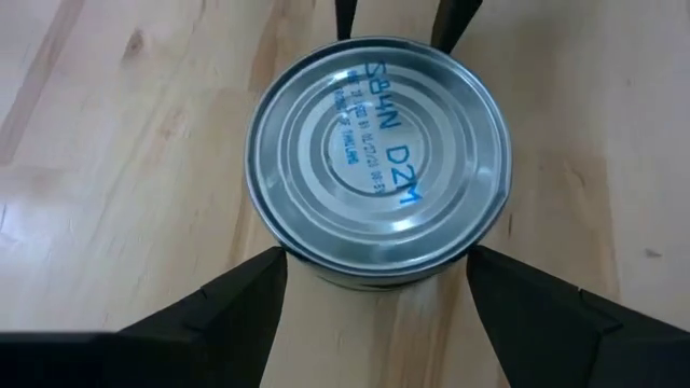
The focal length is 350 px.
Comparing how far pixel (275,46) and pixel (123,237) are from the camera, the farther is pixel (275,46).
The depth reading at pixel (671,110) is 14.8 centimetres.
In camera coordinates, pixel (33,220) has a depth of 14.4 centimetres.
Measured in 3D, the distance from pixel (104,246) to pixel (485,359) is 15.2 centimetres.
